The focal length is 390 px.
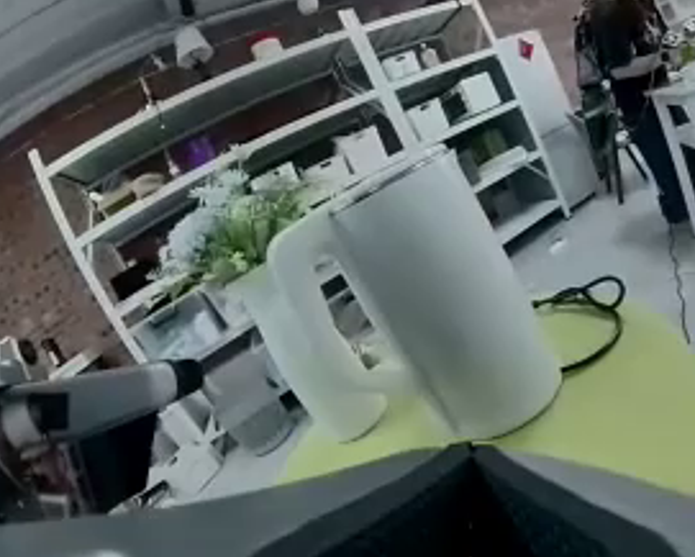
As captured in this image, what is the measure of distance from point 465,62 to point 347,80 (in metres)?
0.88

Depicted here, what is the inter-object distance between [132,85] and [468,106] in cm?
233.7

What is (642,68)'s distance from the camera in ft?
3.88

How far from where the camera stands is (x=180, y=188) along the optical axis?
2.08 meters

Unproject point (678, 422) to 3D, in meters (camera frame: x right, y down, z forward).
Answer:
(0.232, 0.113, 0.205)

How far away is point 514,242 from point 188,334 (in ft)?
7.46

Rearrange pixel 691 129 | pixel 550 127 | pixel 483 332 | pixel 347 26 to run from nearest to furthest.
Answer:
pixel 483 332 < pixel 691 129 < pixel 347 26 < pixel 550 127

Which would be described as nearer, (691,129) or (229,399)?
(691,129)

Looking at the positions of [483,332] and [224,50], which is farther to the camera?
[224,50]

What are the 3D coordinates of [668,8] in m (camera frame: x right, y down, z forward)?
(3.761, -3.500, 3.093)

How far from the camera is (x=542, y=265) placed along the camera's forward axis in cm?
210.4

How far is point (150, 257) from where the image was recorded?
2466 mm

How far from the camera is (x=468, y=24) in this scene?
2.83 meters

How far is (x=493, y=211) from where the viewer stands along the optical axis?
2.96 meters

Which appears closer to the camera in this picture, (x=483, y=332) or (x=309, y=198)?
(x=483, y=332)

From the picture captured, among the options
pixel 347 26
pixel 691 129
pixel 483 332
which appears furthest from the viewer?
pixel 347 26

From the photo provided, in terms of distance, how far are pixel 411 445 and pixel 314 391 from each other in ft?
0.42

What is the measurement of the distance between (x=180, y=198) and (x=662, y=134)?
263.8 cm

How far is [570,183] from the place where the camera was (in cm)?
257.2

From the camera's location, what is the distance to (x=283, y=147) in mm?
2477

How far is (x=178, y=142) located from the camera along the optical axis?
8.347 feet

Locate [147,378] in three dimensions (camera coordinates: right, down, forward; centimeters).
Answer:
(-11.1, 5.4, 21.5)

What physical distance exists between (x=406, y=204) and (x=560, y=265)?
2.04m
